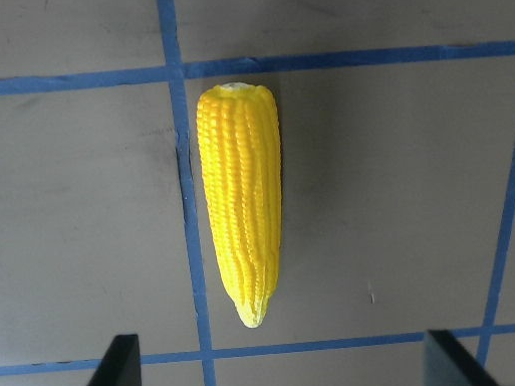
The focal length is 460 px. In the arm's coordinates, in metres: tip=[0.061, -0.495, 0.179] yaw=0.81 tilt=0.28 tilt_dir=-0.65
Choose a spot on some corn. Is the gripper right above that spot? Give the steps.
Corn: at (241, 200)
Where the gripper would land: (254, 189)
Gap right in the picture ≈ -0.008 m
Gap up in the picture ≈ -0.008 m
Picture right, in the arm's axes = (cos(yaw), sin(yaw)) = (cos(0.81), sin(0.81)) = (0.689, 0.724)
Picture up, in the arm's axes = (-sin(yaw), cos(yaw)) = (-0.724, 0.689)
Move = gap right × picture right + gap up × picture up = -0.008 × (0.689, 0.724) + (-0.008) × (-0.724, 0.689) = (0.000, -0.011) m
Target = tip + move = (0.061, -0.495) + (0.000, -0.011) = (0.061, -0.506) m
Length of the move = √(0.000² + (-0.011)²) = 0.011 m
Lined up (within 0.02 m)? 0.011 < 0.02, so yes
